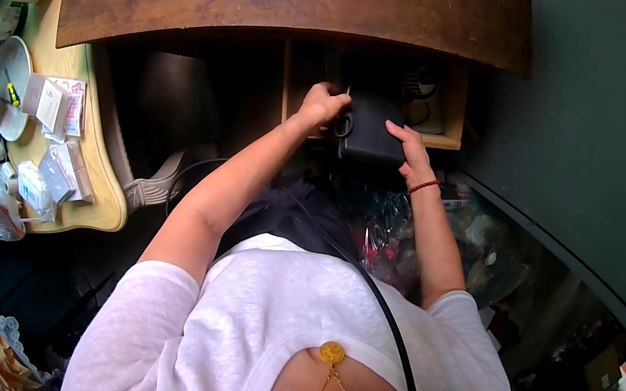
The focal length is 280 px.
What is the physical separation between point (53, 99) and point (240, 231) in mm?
549

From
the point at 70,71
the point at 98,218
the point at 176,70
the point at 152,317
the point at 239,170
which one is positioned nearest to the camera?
the point at 152,317

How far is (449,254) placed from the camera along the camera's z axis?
1.329 feet

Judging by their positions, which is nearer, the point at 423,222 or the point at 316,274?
the point at 316,274

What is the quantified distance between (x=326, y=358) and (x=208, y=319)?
0.320 feet

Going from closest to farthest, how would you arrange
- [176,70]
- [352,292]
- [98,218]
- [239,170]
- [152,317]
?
[152,317], [352,292], [239,170], [98,218], [176,70]

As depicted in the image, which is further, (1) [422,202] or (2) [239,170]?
(1) [422,202]

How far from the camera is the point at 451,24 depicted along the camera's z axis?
323mm

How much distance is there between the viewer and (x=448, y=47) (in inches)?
13.11

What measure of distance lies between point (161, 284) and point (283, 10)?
0.358 meters

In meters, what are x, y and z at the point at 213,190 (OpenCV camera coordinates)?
(-0.116, -0.005, 0.319)

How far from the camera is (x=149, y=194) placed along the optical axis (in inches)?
27.00

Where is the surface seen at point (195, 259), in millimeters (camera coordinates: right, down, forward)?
(-116, 66, 259)

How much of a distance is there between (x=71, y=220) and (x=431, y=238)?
873 mm

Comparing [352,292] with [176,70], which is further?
[176,70]

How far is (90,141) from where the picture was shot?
1.604 ft

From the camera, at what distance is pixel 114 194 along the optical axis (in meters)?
0.538

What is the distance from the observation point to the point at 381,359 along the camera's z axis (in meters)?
0.215

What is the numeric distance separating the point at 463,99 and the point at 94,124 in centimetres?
82.9

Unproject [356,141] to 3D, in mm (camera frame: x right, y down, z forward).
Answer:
(74, -89, 462)

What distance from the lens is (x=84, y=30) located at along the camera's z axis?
31.0cm

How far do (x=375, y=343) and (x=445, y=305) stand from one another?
0.157 metres

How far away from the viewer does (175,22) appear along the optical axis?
0.323 m
